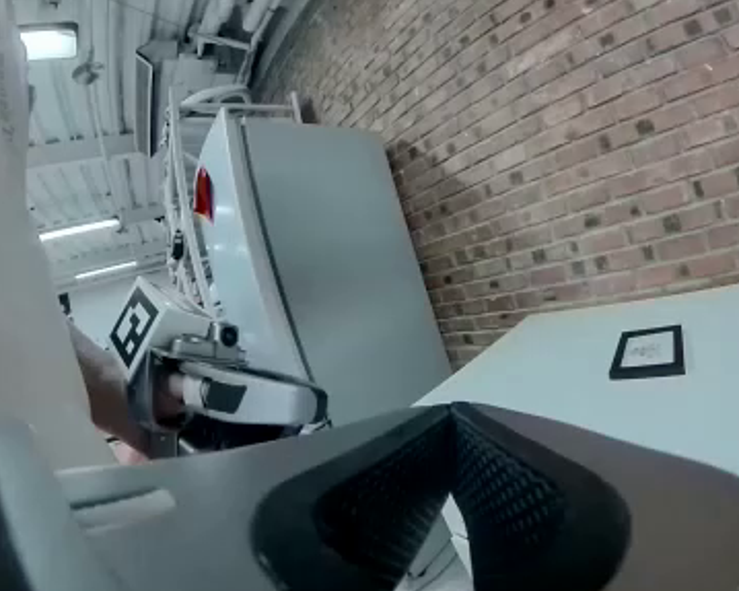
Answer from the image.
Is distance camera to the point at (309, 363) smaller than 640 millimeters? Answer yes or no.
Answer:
no
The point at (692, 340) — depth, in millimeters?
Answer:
323 millimeters
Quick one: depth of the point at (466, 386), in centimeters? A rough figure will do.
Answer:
58 centimeters
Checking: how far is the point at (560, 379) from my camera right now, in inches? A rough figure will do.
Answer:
17 inches
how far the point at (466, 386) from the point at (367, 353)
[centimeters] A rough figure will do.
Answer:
38 centimeters
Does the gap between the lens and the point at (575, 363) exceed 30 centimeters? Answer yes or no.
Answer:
yes
